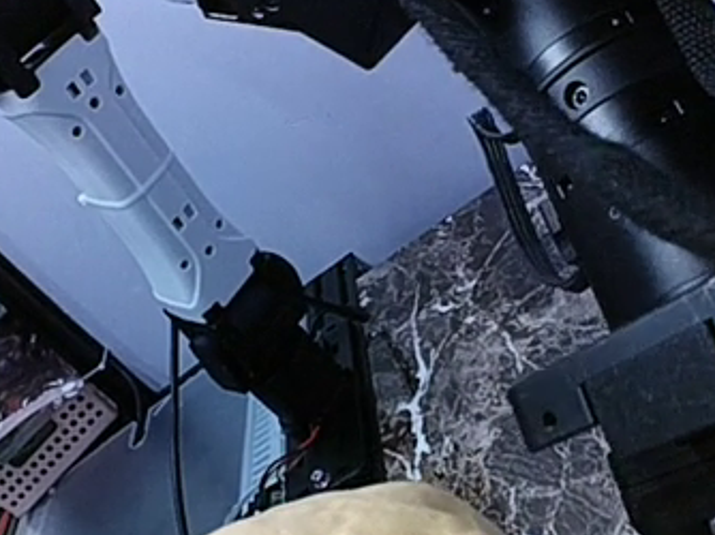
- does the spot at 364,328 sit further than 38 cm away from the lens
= yep
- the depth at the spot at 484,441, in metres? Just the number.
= 0.433
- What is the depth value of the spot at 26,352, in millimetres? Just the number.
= 747
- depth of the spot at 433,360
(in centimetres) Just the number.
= 52.8
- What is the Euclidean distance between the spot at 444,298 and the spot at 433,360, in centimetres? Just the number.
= 6.8
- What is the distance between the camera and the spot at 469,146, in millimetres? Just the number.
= 707
